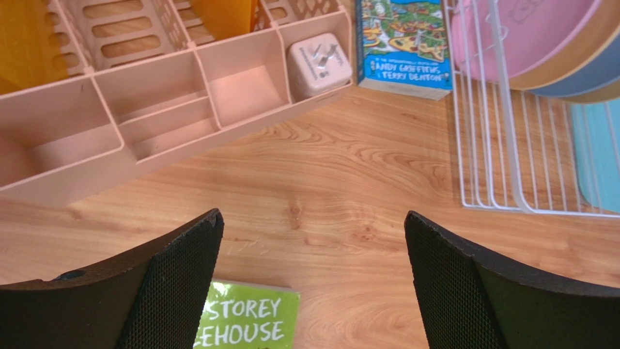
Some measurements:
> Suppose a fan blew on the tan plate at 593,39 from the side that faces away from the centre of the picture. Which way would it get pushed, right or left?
Left.
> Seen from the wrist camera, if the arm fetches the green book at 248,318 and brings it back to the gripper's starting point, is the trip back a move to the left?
No.
